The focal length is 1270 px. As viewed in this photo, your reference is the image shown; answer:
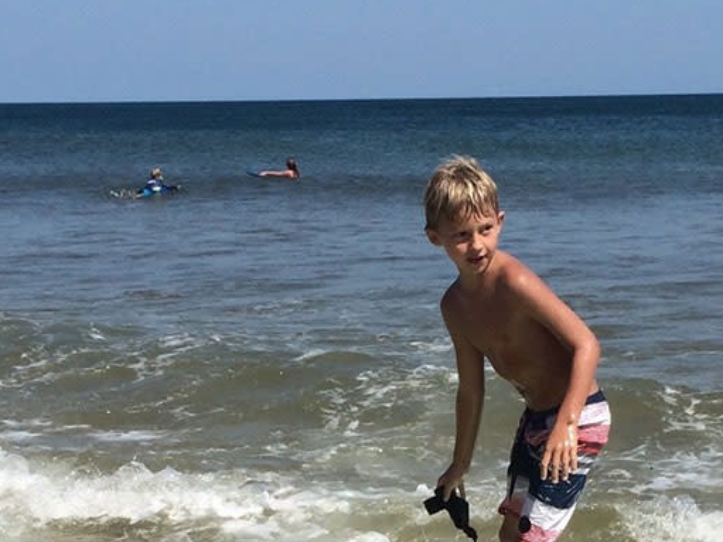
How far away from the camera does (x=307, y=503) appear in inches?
244

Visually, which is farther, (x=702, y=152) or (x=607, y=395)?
(x=702, y=152)

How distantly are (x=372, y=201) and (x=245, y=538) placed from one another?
19989mm

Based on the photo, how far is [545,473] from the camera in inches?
143

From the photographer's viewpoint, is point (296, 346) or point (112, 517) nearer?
point (112, 517)

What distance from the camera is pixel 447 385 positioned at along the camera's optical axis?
8.49 metres

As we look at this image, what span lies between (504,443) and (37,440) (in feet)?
9.06

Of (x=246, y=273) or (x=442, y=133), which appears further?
(x=442, y=133)

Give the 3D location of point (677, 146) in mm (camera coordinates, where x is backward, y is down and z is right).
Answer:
(-44819, -4378, 11135)

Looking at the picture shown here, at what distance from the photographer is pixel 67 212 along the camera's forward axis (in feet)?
77.8

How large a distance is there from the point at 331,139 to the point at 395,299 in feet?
154

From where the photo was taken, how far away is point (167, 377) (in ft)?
29.6

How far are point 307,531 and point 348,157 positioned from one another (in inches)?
1460

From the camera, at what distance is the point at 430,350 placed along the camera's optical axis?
377 inches

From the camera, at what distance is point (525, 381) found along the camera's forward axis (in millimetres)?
3965

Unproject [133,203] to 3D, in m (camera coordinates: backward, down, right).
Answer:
(-26.00, -1.36, -4.62)

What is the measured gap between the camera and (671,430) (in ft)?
24.2

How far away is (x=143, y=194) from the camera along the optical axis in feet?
86.7

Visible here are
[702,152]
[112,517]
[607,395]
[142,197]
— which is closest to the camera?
[112,517]

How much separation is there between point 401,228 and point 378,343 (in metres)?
10.0

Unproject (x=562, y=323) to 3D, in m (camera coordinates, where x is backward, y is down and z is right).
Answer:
(-3.71, 0.15, 0.59)

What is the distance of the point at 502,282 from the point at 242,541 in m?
2.47

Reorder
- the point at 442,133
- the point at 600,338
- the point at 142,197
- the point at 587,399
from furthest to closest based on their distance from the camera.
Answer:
the point at 442,133 > the point at 142,197 > the point at 600,338 > the point at 587,399
